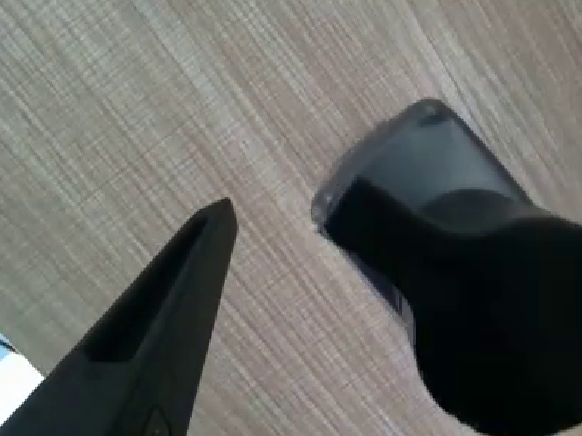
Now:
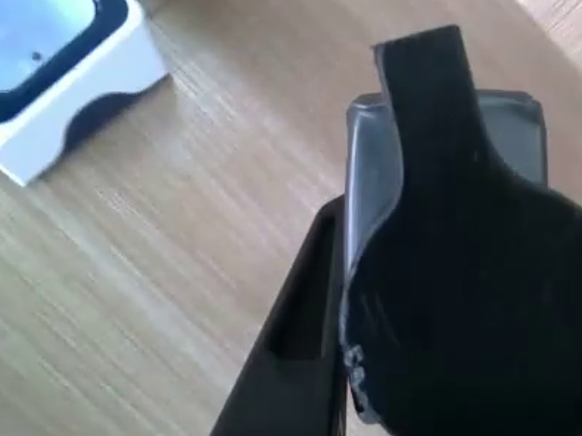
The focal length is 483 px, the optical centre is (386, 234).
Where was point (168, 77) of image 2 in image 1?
out of view
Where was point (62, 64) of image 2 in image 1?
out of view
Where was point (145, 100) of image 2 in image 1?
out of view
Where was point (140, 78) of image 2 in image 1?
out of view
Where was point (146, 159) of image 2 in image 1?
out of view
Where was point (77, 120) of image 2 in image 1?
out of view
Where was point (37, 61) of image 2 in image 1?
out of view
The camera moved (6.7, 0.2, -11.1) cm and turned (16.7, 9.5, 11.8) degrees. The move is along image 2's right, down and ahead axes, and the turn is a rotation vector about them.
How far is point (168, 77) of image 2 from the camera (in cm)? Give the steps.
Match in image 1: out of view, so can't triangulate
Depth ≈ 29.1 cm
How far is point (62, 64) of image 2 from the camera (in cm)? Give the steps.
Match in image 1: out of view, so can't triangulate
Depth ≈ 22.8 cm
